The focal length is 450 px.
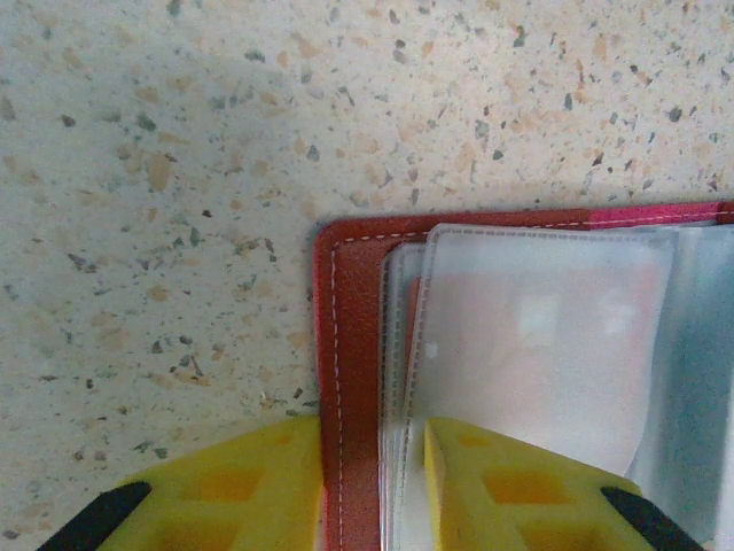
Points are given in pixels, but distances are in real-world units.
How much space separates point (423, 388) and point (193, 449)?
46 mm

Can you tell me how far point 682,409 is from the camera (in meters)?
0.119

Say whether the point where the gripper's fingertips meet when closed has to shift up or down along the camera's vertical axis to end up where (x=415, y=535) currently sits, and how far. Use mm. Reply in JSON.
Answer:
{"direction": "down", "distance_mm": 24}

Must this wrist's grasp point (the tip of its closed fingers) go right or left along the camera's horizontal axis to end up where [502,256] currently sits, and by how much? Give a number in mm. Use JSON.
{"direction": "right", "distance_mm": 24}

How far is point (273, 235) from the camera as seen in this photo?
7.8 cm

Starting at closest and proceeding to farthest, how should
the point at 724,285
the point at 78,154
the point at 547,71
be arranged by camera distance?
the point at 78,154
the point at 547,71
the point at 724,285

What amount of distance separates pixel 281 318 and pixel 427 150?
1.62 inches

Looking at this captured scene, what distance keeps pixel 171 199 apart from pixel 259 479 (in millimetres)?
46

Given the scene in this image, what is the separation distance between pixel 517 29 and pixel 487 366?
0.064m

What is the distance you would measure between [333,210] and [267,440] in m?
0.042

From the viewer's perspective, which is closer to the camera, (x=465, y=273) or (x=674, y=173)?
(x=465, y=273)

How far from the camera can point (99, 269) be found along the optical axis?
0.070m

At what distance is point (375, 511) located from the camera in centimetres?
9.6

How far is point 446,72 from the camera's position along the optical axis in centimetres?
8.0

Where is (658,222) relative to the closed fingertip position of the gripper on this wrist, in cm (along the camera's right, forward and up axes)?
(6.7, 1.0, 4.7)

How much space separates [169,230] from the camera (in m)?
0.072

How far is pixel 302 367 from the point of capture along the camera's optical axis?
0.286 ft

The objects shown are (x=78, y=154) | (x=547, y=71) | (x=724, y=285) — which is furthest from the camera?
(x=724, y=285)

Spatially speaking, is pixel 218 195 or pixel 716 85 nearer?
pixel 218 195

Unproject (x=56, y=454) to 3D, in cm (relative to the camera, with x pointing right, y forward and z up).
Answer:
(-5.3, 7.6, -3.1)

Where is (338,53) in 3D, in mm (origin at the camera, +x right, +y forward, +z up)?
(-5, 73, 36)

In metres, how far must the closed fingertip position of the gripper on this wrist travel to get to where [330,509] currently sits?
0.017

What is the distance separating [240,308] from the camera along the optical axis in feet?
0.261

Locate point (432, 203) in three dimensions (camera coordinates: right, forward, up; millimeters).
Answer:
(13, 86, 14)

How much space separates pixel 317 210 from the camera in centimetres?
7.9

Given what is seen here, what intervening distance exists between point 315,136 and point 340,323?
34 millimetres

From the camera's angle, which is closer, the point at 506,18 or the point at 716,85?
the point at 506,18
